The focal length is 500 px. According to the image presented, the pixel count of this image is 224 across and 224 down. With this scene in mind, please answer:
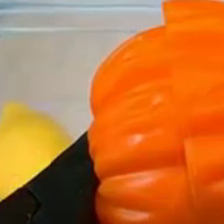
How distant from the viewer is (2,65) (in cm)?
28.5

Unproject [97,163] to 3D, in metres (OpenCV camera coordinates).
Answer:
(-0.002, 0.008, 0.083)

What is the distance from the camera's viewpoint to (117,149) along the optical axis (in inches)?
3.11

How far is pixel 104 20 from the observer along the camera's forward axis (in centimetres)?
22.6

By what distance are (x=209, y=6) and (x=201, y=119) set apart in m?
0.022

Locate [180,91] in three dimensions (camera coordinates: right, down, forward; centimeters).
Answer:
(1.1, -0.3, 7.6)

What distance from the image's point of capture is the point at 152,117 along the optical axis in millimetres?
77

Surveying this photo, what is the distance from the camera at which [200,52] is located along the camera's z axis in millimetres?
79

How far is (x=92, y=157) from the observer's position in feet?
0.279

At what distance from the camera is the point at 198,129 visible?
0.243 feet

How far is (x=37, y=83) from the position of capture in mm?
281

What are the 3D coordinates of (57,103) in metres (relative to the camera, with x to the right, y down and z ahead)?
(-0.029, -0.005, 0.276)

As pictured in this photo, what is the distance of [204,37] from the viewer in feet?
0.263
